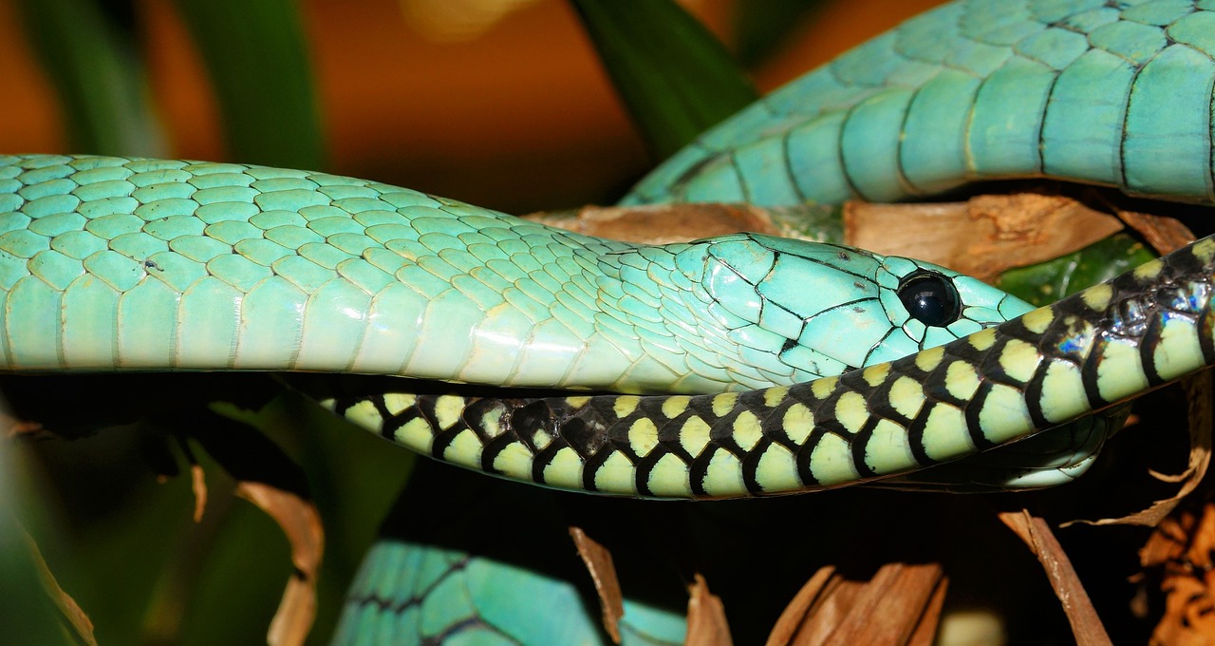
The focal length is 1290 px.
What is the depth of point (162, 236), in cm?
12.7
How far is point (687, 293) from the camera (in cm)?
14.0
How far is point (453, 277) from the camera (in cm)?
12.9
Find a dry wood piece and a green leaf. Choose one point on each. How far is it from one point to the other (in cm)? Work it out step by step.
Dry wood piece: pixel (980, 230), depth ≈ 16.0 cm
Green leaf: pixel (1075, 269), depth ≈ 15.6 cm
Difference across the image ≈ 1.2 cm
Depth difference = 16.0 − 15.6 = 0.4 cm
Straight-line distance = √(difference across the image² + depth difference²) = √(1.2² + 0.4²) = 1.3 cm
